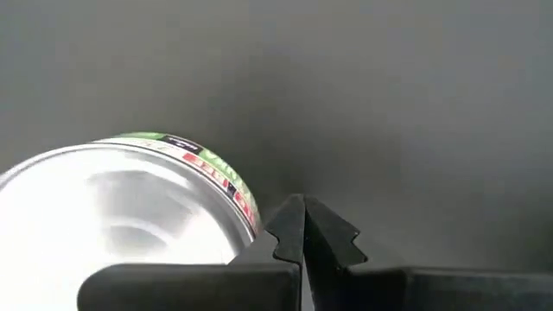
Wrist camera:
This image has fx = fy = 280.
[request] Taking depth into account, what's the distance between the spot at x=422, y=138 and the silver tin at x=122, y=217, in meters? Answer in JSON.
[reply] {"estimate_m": 0.113}
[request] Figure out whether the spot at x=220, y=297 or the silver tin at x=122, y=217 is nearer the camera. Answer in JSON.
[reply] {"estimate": "spot at x=220, y=297"}
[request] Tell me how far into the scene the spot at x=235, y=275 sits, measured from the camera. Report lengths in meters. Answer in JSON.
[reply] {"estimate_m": 0.035}
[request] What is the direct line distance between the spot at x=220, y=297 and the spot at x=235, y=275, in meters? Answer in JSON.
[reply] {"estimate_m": 0.004}
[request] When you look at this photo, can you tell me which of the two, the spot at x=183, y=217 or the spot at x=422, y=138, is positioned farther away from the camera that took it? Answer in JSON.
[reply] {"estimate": "spot at x=422, y=138"}
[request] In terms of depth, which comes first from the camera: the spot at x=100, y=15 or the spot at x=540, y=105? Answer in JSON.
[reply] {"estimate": "spot at x=100, y=15"}
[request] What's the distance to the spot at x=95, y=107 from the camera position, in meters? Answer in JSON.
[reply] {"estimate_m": 0.102}
